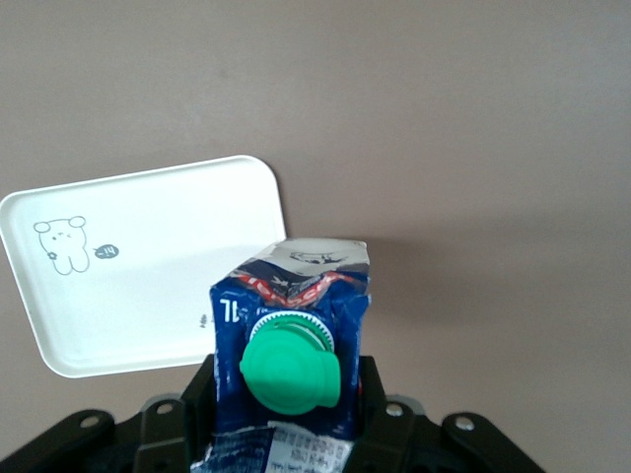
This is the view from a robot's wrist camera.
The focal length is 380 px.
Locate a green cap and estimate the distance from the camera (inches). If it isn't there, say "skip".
column 291, row 372, 4.8in

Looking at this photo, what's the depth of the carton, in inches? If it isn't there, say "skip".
4.7

